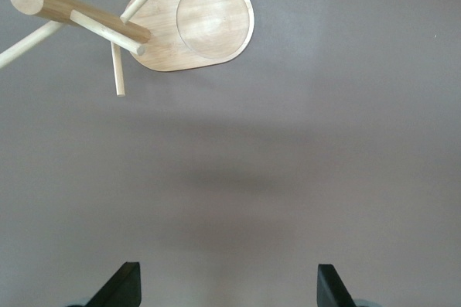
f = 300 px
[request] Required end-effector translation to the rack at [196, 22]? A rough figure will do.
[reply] Left by 8 cm, up by 25 cm, forward by 35 cm
